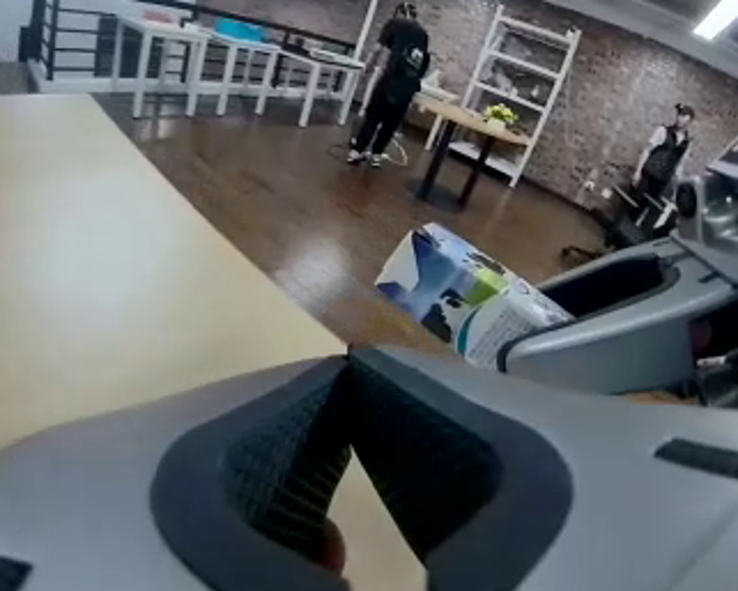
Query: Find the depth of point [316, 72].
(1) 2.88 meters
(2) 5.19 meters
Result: 1
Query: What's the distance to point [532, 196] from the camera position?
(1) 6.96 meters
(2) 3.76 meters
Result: 2
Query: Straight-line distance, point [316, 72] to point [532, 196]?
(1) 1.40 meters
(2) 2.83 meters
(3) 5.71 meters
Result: 2
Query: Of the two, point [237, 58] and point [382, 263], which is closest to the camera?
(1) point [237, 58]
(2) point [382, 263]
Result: 2
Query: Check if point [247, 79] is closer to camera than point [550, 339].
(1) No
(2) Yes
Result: 1
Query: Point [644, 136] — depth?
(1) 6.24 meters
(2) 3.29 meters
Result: 2
